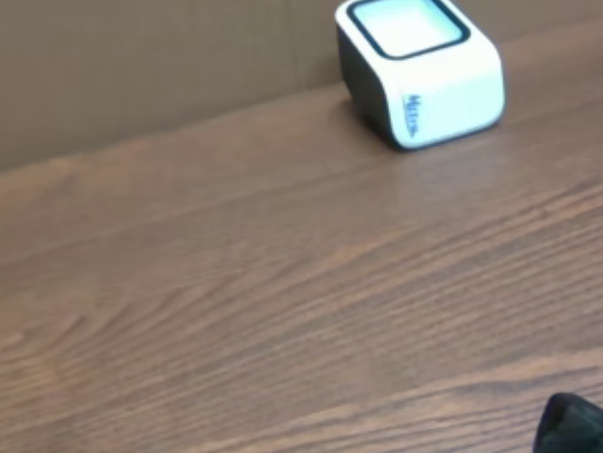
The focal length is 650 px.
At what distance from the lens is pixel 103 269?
1.419 ft

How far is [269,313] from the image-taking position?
1.236ft

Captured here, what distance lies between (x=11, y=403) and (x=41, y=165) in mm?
311

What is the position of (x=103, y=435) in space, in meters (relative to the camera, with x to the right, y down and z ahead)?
(-0.098, 0.104, 0.313)

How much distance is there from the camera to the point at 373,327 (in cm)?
35.9

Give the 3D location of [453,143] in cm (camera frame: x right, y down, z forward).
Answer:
(11.0, -6.3, 51.2)

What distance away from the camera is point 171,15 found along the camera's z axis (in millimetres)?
580

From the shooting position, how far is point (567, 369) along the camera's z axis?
0.323 m

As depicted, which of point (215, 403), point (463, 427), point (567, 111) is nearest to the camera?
point (463, 427)

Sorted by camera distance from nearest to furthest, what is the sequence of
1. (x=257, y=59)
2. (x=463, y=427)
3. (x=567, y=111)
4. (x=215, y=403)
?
(x=463, y=427) < (x=215, y=403) < (x=567, y=111) < (x=257, y=59)

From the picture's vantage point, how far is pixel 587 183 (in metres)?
0.446

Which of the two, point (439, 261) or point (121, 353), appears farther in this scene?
point (439, 261)

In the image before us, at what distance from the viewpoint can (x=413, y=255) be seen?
406 mm

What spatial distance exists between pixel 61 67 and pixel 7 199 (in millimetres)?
136

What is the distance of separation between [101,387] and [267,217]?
0.567 ft

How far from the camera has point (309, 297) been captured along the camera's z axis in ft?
1.263

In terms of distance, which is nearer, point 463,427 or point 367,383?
point 463,427

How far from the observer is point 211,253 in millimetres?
433

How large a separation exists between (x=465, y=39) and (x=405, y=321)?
0.814 feet

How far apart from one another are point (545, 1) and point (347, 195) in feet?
1.127

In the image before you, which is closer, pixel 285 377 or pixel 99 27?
pixel 285 377

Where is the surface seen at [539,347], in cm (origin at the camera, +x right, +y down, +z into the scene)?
(11.0, 5.7, 33.6)

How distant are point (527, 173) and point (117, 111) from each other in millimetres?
366
